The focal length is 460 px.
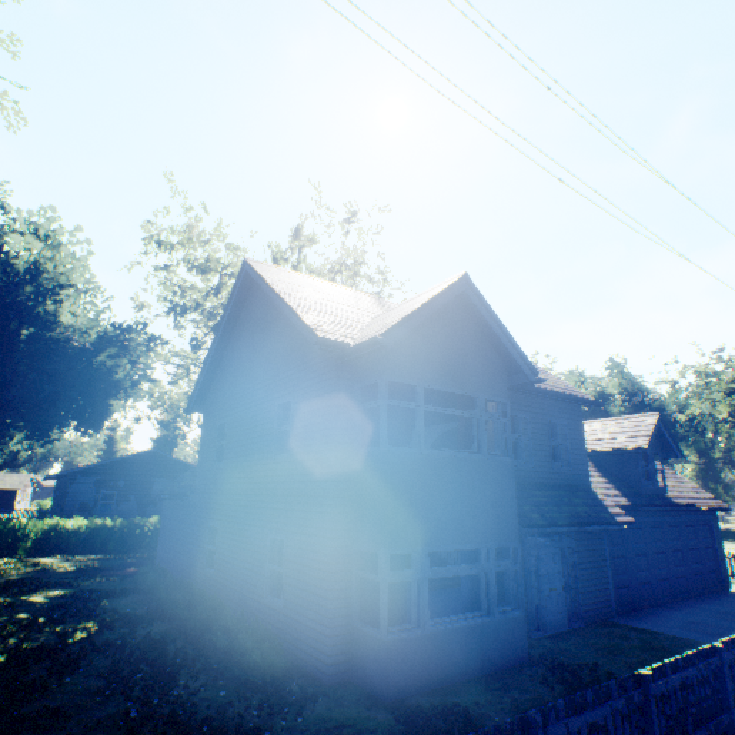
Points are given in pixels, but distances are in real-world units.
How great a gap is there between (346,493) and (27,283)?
3352 cm

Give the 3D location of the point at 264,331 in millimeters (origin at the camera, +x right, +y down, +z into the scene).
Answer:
(-3319, -1138, 14479)

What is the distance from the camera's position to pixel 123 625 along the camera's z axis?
1208 cm

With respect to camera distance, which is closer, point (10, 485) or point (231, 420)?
point (231, 420)

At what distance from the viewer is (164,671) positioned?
30.2 feet

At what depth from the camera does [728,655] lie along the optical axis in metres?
8.15

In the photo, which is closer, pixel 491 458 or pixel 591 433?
pixel 491 458

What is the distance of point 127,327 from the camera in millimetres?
34871

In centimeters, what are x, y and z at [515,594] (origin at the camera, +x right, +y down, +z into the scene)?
(348, 536, 1101)

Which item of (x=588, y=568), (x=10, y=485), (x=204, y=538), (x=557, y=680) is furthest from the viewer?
(x=10, y=485)

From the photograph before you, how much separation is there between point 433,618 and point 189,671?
7.55m

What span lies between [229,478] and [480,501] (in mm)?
8314

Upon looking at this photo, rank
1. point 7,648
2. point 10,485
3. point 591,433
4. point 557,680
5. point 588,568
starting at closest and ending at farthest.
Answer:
point 557,680
point 7,648
point 588,568
point 591,433
point 10,485

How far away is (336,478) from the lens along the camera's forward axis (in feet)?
32.6

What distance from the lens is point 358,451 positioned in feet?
33.4

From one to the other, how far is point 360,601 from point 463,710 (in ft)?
8.61

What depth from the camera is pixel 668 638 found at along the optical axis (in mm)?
12852

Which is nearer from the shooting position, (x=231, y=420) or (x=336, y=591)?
(x=336, y=591)

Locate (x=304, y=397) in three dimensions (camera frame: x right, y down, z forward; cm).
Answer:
(-162, 77, 1155)

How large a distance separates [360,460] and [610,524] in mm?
8480

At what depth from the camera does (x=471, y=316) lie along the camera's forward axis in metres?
12.0

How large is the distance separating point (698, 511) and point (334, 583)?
60.0 ft

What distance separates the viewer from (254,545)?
41.0ft
